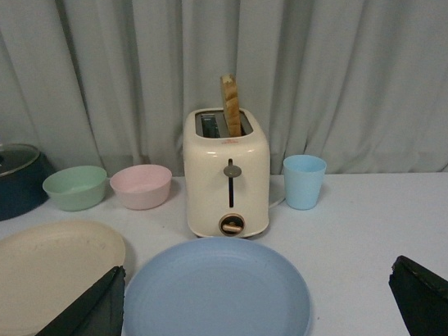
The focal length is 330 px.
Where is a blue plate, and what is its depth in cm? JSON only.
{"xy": [216, 309], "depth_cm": 40.5}
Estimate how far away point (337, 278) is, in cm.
45.4
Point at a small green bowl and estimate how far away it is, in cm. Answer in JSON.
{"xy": [82, 192], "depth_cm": 59.9}
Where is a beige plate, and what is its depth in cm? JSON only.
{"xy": [16, 284], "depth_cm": 45.3}
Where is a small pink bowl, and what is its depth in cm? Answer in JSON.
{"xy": [146, 192], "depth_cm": 58.9}
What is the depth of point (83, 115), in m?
0.647
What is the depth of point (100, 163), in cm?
70.3
